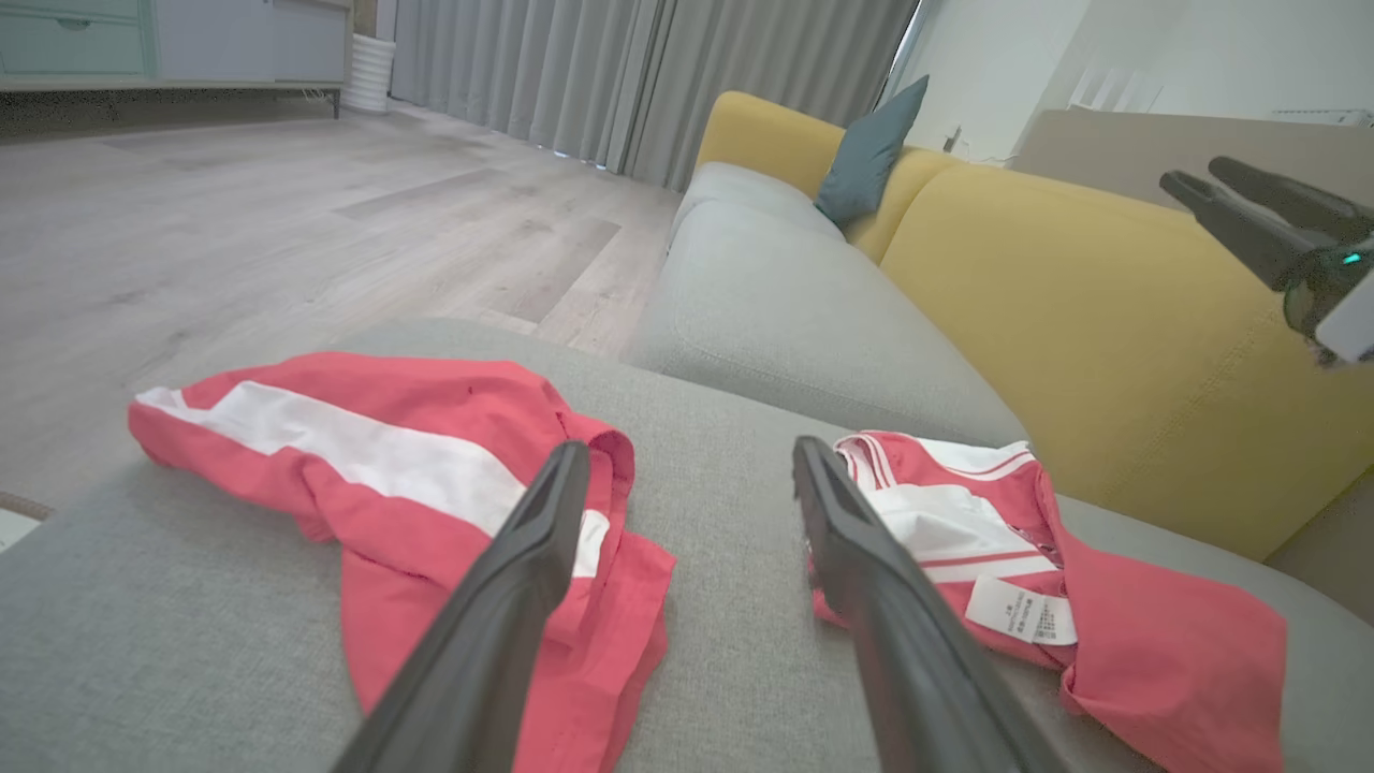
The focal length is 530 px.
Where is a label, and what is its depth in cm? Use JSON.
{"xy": [1013, 610], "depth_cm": 26.8}
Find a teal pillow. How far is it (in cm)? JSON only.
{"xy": [871, 146], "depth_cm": 175.3}
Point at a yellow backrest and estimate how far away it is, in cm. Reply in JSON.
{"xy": [1109, 318], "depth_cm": 71.4}
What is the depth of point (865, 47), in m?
3.144
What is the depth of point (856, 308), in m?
0.880
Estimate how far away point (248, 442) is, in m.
0.231
